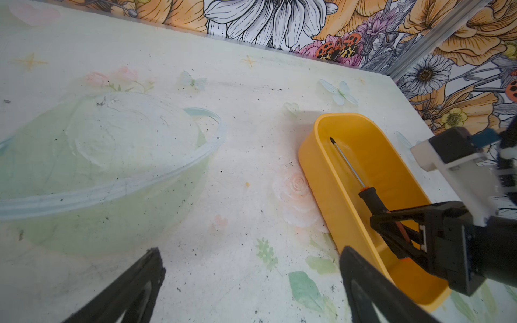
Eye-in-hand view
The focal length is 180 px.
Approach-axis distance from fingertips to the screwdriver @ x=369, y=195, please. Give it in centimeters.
15.8
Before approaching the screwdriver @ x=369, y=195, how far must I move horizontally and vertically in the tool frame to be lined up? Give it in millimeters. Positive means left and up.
[-180, -86]
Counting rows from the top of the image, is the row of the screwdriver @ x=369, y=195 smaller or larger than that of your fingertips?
smaller
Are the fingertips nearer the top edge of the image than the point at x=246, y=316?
yes
